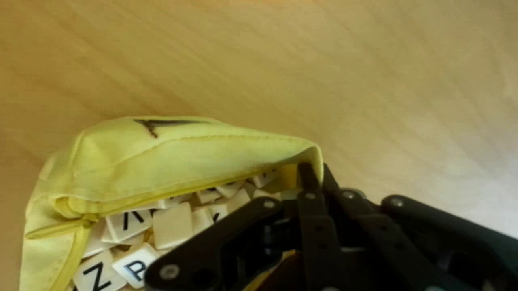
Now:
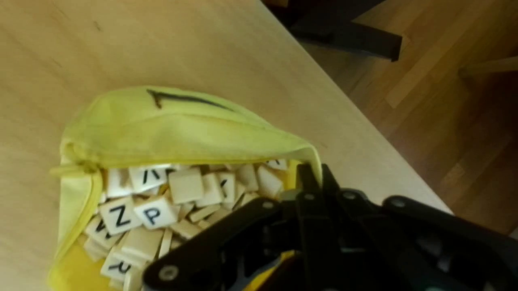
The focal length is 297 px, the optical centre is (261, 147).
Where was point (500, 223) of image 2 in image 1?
out of view
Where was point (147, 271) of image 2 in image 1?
on the gripper
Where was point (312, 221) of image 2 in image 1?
on the gripper
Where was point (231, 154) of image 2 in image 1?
moved
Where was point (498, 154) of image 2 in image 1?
out of view
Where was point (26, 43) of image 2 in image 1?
out of view
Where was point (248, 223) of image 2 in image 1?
on the gripper
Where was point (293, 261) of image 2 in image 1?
on the gripper
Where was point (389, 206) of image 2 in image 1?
on the gripper
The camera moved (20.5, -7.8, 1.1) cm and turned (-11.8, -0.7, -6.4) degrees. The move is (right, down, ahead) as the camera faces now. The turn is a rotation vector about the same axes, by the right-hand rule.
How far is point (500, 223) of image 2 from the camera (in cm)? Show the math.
In image 1: out of view, so can't triangulate
Depth ≈ 124.9 cm
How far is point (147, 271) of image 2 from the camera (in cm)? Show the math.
In image 1: it moves with the camera, so can't triangulate
Depth ≈ 8.5 cm
